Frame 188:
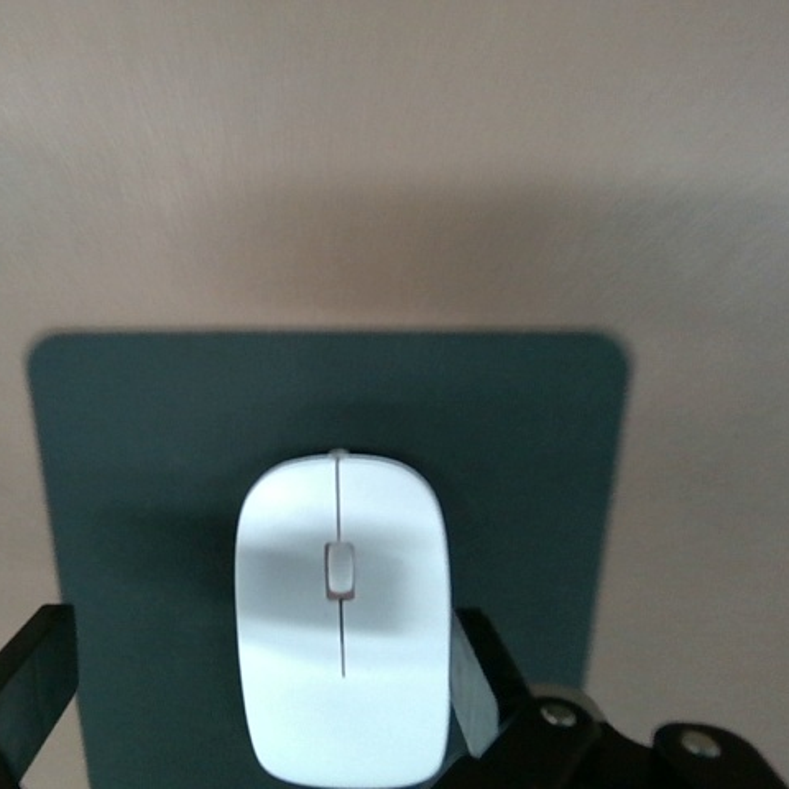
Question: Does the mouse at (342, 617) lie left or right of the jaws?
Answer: right

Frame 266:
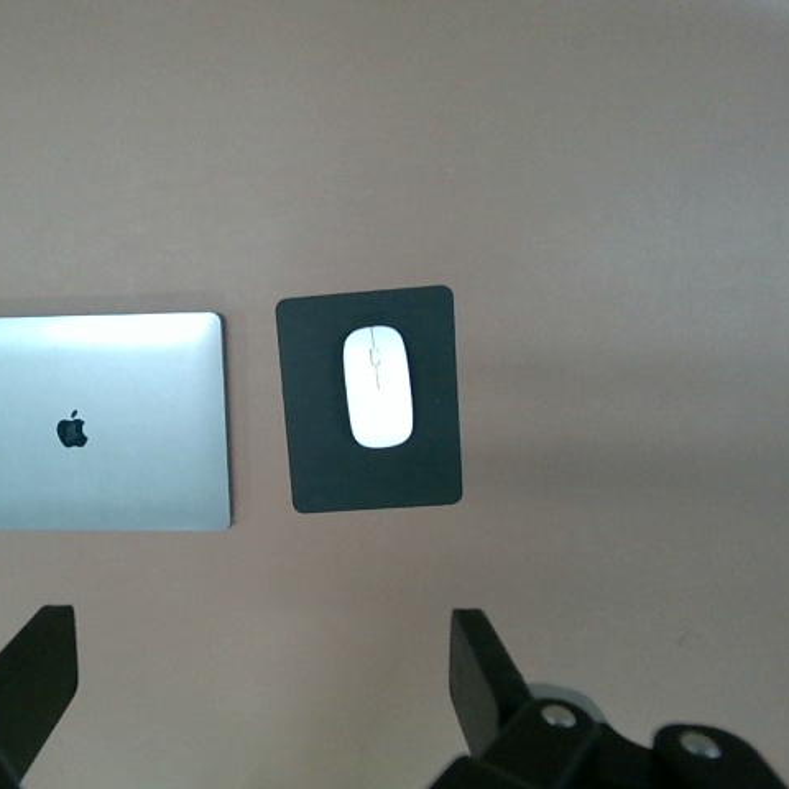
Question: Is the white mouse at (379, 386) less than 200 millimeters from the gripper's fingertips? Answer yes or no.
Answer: No

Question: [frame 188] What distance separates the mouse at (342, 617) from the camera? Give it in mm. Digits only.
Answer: 173

